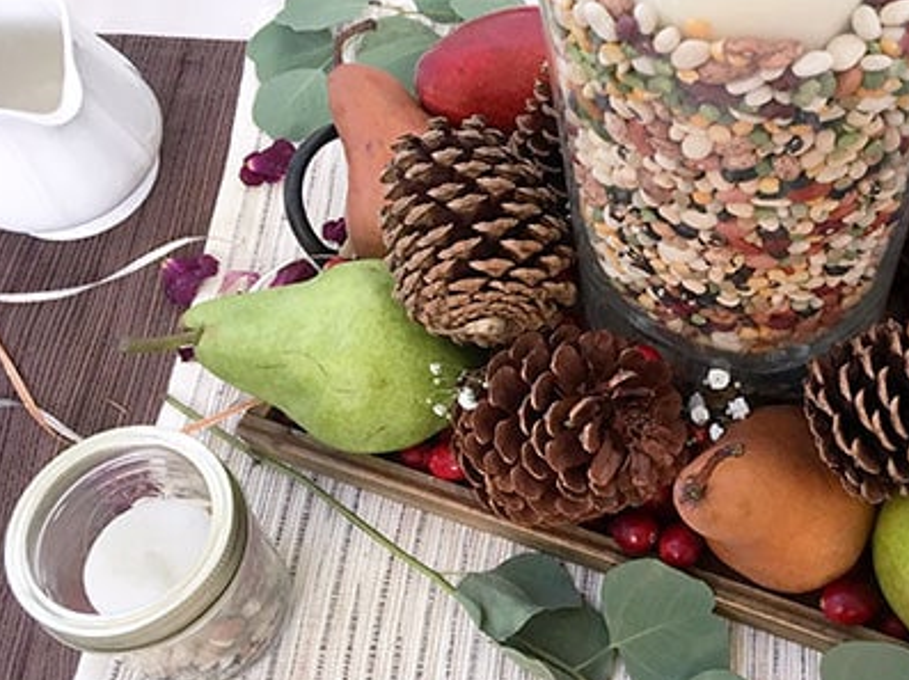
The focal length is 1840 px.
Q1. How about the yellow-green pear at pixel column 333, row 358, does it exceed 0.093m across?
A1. nope

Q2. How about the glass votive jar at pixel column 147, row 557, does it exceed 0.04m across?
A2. yep

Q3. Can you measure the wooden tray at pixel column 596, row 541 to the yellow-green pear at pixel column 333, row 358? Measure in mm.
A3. 102mm

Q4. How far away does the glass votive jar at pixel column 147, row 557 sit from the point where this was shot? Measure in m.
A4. 0.570m

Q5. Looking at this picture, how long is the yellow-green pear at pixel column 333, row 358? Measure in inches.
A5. 3.4in

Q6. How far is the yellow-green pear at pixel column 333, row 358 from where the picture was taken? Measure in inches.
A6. 22.5in

